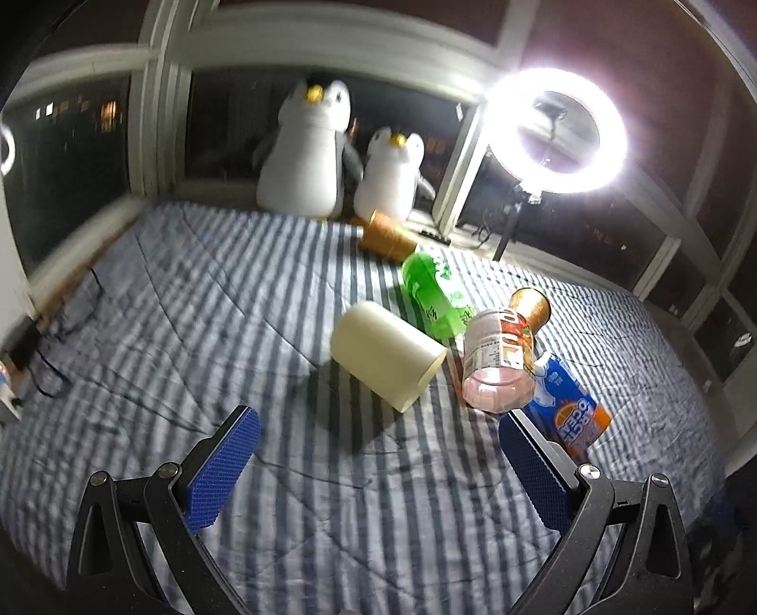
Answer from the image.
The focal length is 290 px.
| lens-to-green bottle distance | 37.9 cm |
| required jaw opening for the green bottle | 6.2 cm |
